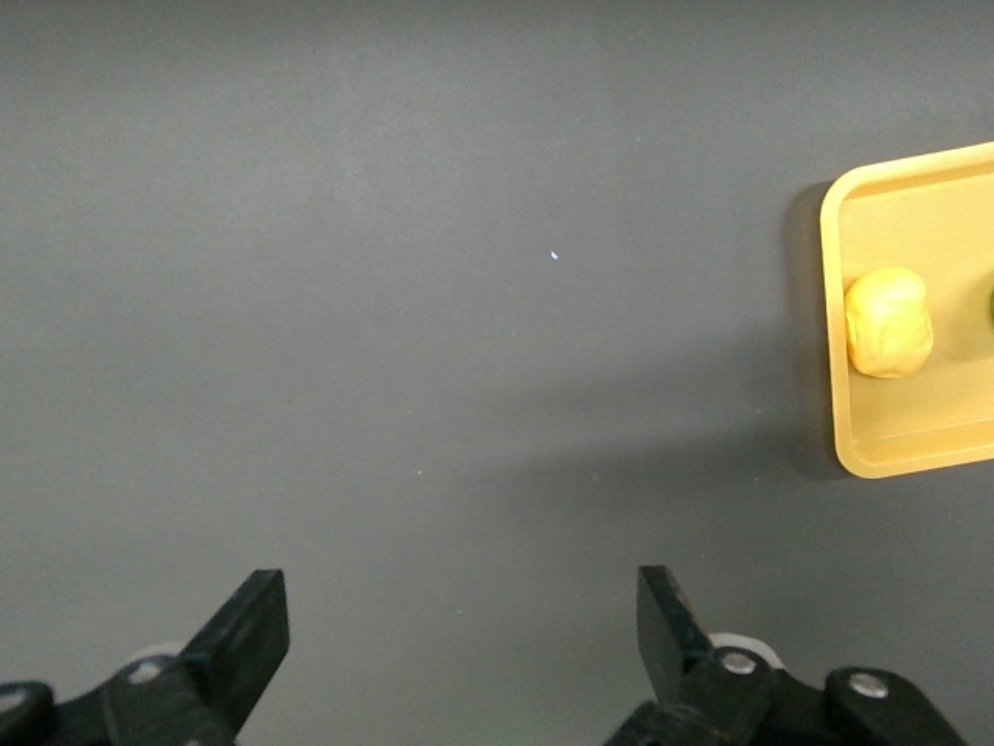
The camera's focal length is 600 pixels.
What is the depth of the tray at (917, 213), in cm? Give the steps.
True size ≈ 25.8 cm
Opposite edges: (907, 159), (907, 471)
Size in the image = 471 − 159 = 312 px
Distance from the camera = focal length × true size ÷ size in the image = 600 × 25.8 ÷ 312 = 49.6 cm
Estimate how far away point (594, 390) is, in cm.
52.4
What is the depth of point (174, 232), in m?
0.493
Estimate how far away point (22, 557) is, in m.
0.551
